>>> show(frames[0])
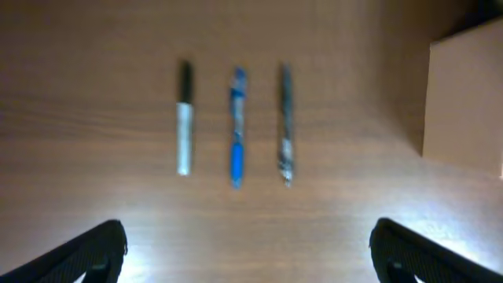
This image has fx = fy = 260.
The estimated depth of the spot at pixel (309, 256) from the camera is 32.6 centimeters.
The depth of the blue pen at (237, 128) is 30.6 centimeters.
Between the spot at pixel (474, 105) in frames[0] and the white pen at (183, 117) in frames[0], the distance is 29.2 centimeters.
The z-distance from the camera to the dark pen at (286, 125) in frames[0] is 30.5 centimeters.
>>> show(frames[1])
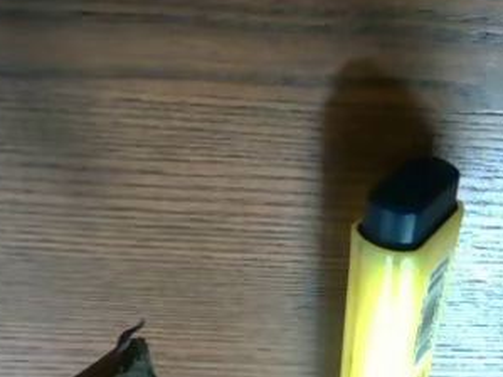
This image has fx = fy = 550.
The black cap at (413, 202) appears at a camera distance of 9.3 centimeters.
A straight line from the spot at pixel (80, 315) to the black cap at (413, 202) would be 8.7 centimeters long.
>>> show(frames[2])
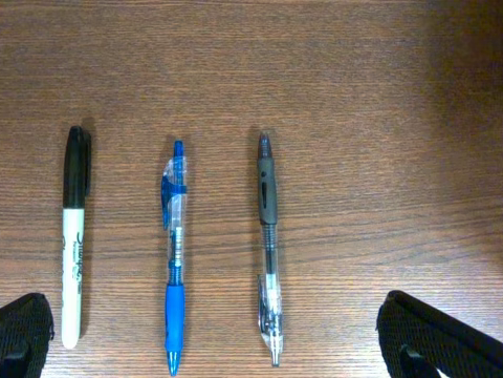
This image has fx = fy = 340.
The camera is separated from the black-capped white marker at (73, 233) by 19.6 centimeters.
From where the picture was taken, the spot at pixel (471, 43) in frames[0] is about 23.6 centimeters away.
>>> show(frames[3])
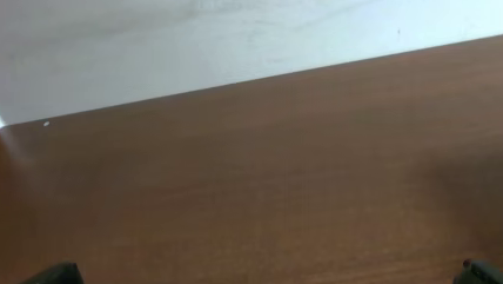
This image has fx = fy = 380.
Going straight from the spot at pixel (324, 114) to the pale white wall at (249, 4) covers 20.8 centimeters.
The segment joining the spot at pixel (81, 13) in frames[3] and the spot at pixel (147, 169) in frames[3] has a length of 28.5 centimeters.
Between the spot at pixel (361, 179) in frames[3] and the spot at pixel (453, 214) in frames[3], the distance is 8.7 centimeters.
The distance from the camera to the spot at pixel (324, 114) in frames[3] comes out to 47.4 centimeters.
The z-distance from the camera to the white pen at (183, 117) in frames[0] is 30.1 centimeters.
